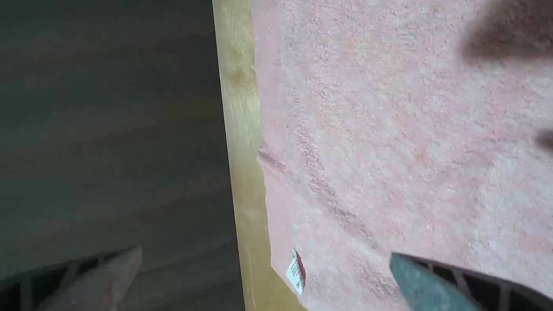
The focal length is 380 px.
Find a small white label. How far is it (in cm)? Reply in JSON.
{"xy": [295, 273], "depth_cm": 38.1}
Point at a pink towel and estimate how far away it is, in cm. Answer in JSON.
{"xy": [532, 106], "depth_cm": 14.1}
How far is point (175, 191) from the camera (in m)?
1.12
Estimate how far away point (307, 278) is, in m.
0.37
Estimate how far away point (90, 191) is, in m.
1.00
